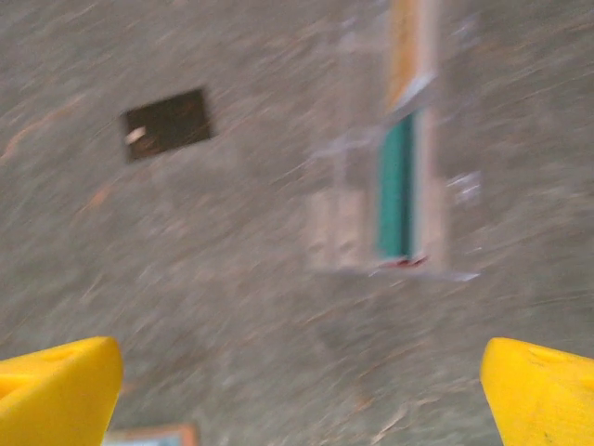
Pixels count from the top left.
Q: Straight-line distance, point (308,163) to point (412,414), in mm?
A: 211
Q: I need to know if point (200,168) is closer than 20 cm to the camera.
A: nope
